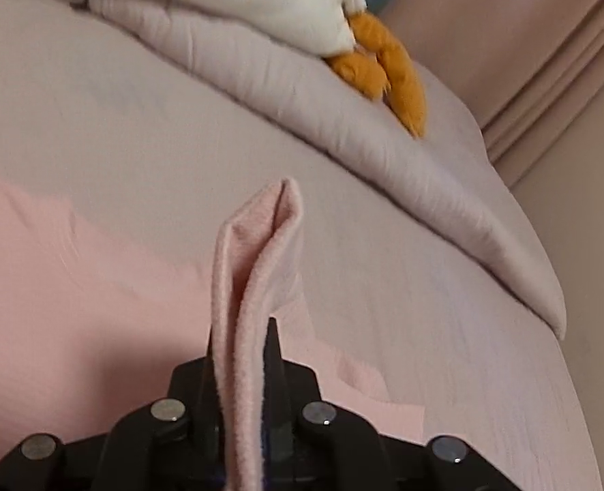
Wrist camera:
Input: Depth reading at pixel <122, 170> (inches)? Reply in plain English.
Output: Close to 11.8 inches.
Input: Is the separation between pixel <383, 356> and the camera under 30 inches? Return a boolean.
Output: true
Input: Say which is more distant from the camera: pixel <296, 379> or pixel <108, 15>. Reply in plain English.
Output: The more distant is pixel <108, 15>.
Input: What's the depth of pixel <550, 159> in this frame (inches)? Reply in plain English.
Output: I'd estimate 55.7 inches.
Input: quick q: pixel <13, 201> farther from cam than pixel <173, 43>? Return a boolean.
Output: false
